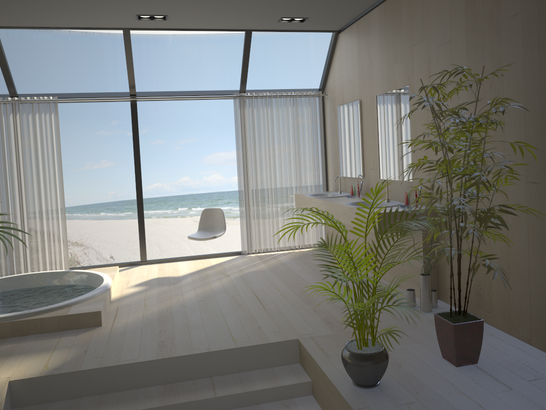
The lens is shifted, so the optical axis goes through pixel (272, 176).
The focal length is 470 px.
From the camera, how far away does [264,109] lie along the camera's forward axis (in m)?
6.11

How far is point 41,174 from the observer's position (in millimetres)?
5543

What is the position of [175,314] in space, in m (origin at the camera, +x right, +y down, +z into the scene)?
(-0.81, 1.15, 3.94)

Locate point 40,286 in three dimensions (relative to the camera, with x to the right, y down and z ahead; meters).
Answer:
(-2.48, 1.17, 5.03)

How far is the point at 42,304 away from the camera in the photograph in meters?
4.36

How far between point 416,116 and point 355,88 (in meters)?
1.36

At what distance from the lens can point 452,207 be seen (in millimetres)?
2421

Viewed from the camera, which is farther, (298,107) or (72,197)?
(72,197)

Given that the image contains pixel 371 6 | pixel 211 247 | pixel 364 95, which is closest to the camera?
pixel 371 6

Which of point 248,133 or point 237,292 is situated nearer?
point 237,292

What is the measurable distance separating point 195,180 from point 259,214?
34.0 feet

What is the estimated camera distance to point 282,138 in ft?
20.3

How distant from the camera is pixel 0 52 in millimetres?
5088

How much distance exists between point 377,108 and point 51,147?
12.4ft

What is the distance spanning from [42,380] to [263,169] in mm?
3709

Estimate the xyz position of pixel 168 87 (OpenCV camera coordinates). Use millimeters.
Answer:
(-3536, -3012, 15931)

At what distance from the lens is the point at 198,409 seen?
2863 millimetres

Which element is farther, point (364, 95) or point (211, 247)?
point (211, 247)

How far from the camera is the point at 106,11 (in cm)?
457

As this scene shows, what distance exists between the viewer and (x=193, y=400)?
9.37 ft

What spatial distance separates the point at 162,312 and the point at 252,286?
0.99 metres

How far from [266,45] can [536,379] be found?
1484 cm

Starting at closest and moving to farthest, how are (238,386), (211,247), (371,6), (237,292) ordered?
(238,386), (237,292), (371,6), (211,247)
